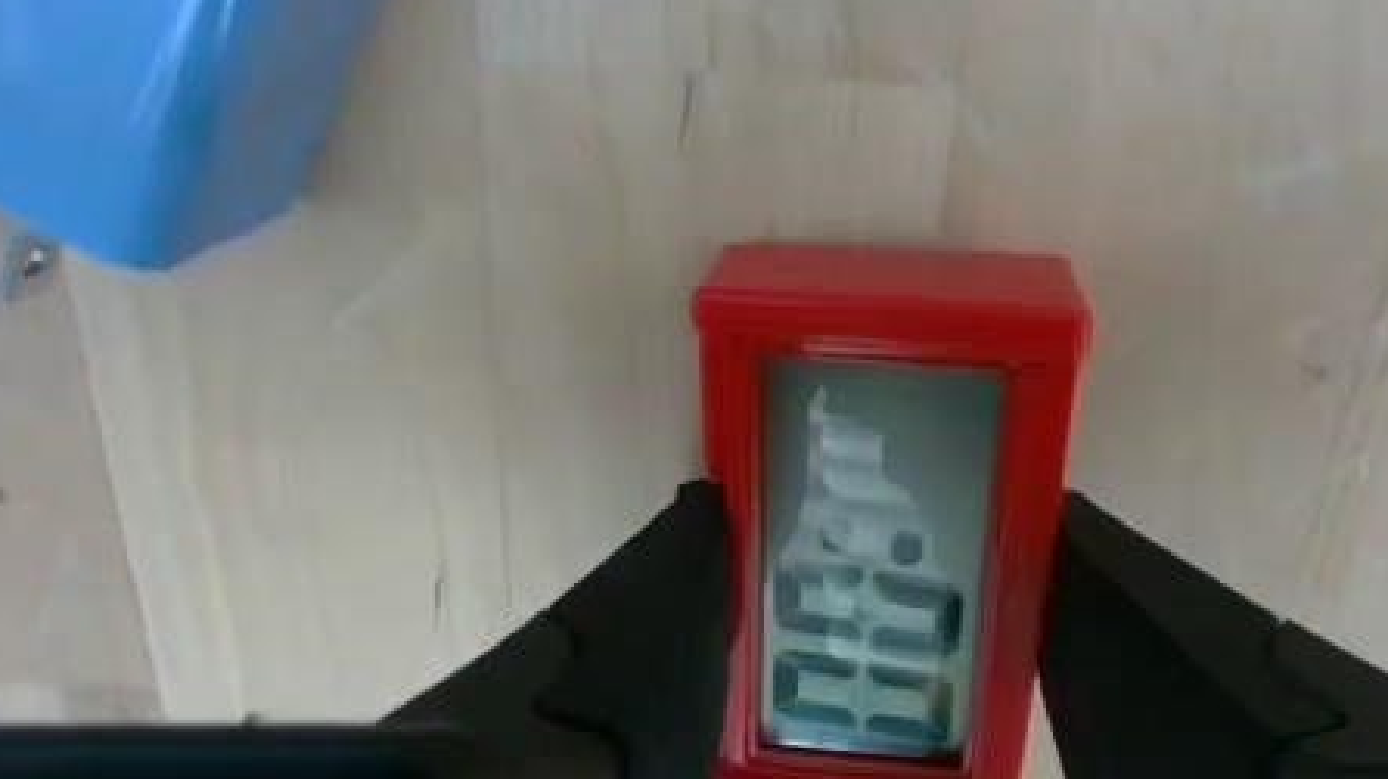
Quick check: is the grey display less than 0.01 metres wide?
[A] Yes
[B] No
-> B
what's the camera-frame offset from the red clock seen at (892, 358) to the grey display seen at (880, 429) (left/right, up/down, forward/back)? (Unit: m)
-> 0.001 metres to the left, then 0.007 metres down, then 0.004 metres forward
